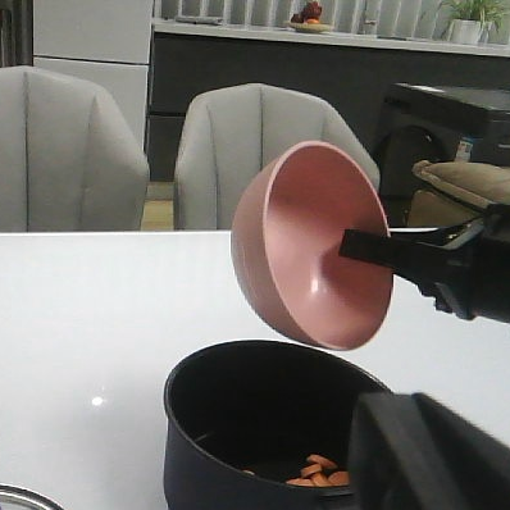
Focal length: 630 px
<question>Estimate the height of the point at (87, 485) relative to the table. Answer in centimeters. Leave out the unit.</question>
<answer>0.0</answer>
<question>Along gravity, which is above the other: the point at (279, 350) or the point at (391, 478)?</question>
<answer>point at (391, 478)</answer>
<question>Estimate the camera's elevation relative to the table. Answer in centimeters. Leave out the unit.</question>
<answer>33.8</answer>
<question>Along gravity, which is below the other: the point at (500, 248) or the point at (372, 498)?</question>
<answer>point at (500, 248)</answer>
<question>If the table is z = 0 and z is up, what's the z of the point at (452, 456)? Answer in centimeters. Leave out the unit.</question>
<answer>28.6</answer>
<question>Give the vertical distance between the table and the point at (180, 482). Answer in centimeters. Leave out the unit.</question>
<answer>4.1</answer>
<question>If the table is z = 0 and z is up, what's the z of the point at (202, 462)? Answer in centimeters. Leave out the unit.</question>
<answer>7.7</answer>
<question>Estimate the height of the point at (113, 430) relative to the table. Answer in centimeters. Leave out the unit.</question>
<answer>0.0</answer>
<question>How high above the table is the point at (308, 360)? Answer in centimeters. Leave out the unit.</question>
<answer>8.7</answer>
